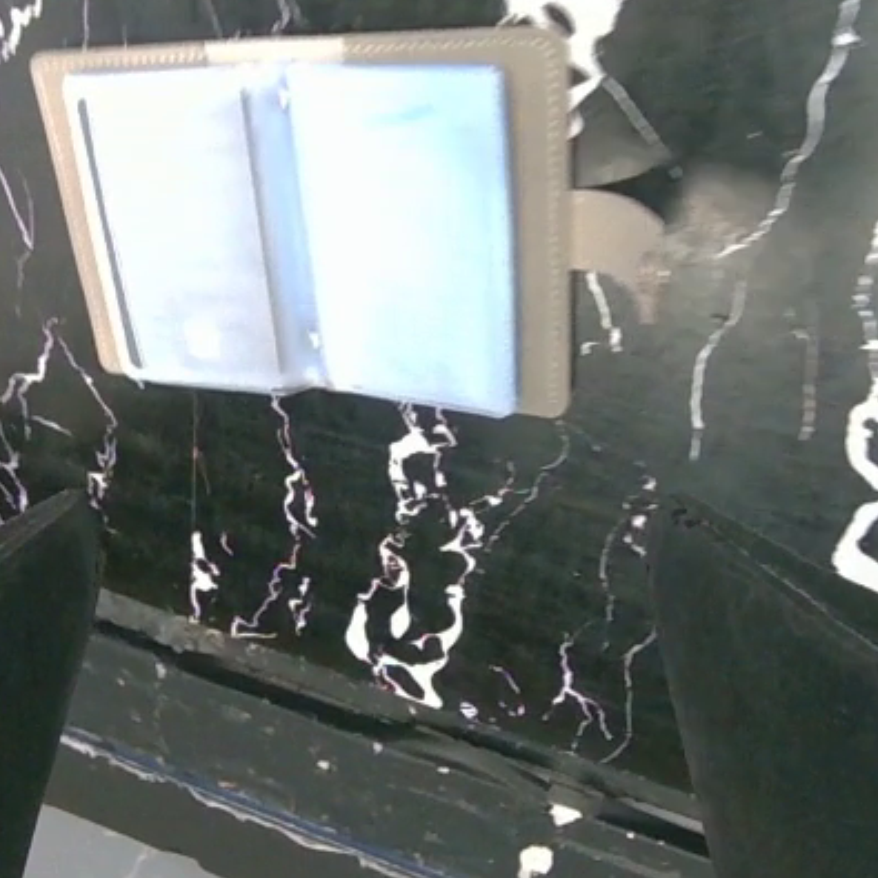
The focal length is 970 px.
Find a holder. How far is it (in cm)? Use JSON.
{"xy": [316, 230], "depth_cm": 26.6}
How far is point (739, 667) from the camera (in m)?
0.11
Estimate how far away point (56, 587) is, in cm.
12.8
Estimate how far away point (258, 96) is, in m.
0.26
